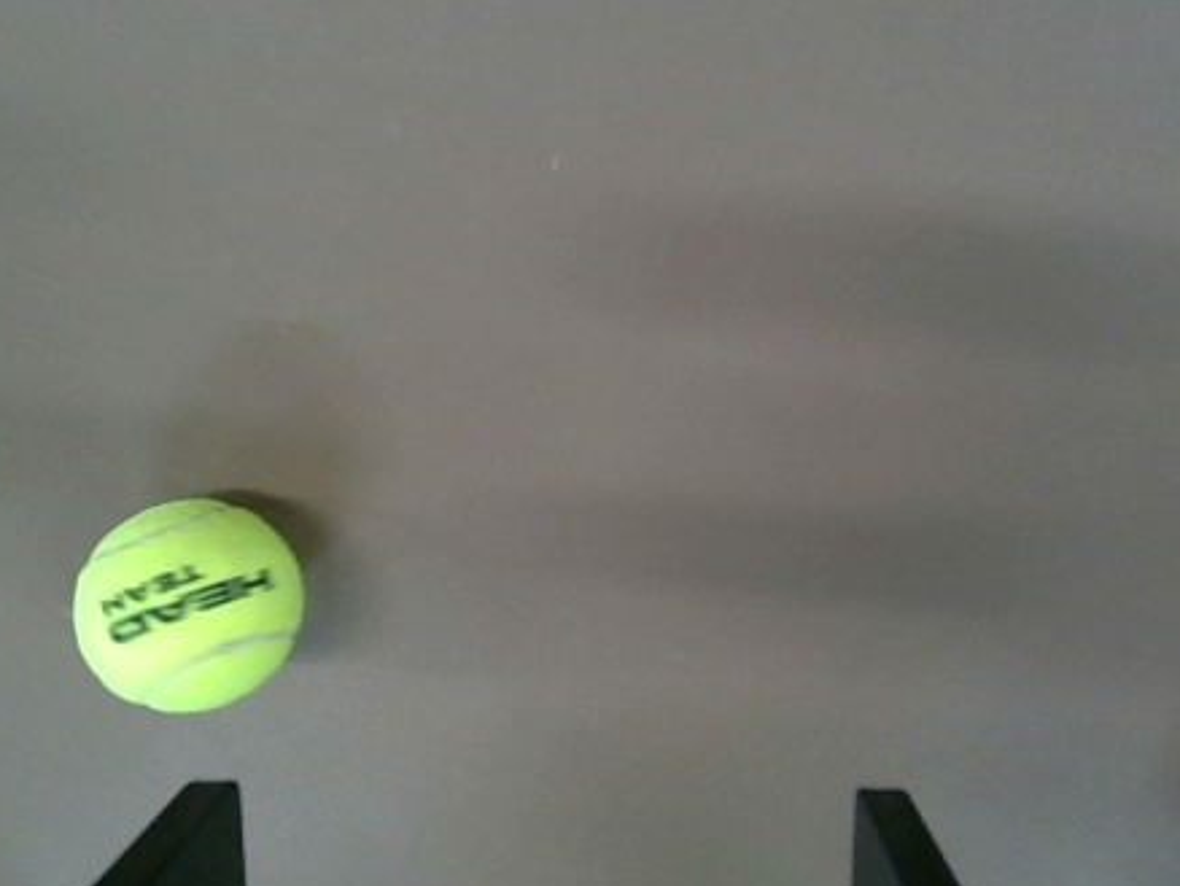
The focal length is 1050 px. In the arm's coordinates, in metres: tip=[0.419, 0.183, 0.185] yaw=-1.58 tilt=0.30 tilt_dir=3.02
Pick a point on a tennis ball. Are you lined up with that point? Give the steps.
Tennis ball: at (192, 591)
Where the gripper would land: (605, 384)
Error right in the picture ≈ -0.124 m
Error up in the picture ≈ -0.049 m
Picture right, in the arm's axes = (cos(yaw), sin(yaw)) = (cos(-1.58), sin(-1.58)) = (-0.009, -1.000)
Picture up, in the arm's axes = (-sin(yaw), cos(yaw)) = (1.000, -0.009)
Move = error right × picture right + error up × picture up = -0.124 × (-0.009, -1.000) + (-0.049) × (1.000, -0.009) = (-0.048, 0.124) m
Goal = tip + move = (0.419, 0.183) + (-0.048, 0.124) = (0.371, 0.307) m
Length of the move = √((-0.048)² + 0.124²) = 0.133 m
Lined up (within 0.02 m)? 0.133 ≥ 0.02, so no
